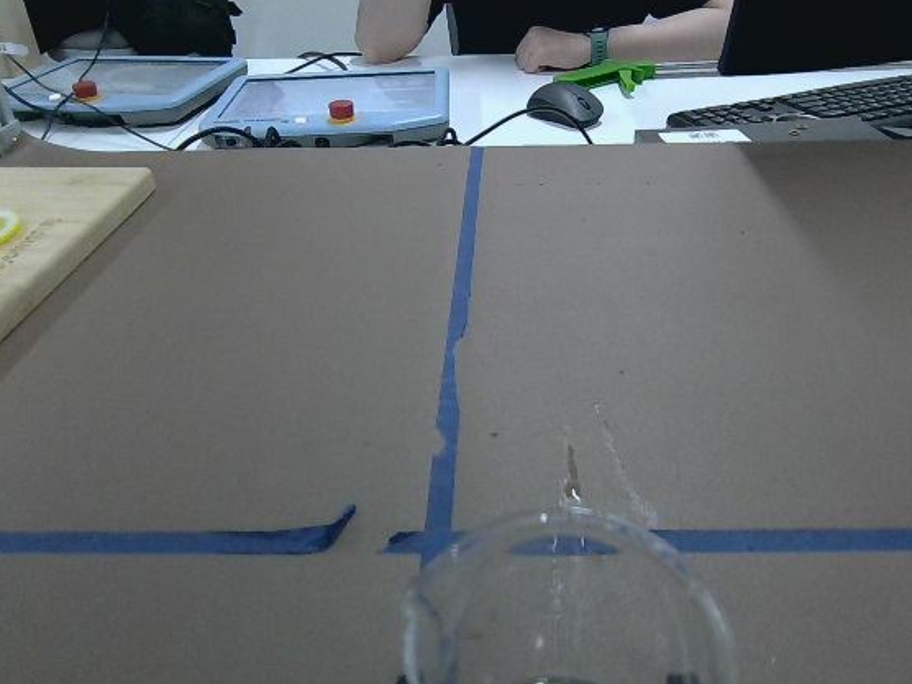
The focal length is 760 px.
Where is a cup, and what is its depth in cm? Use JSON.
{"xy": [561, 601], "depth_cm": 24.5}
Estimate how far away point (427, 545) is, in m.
0.277
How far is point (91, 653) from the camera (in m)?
0.243
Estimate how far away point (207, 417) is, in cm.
34.0
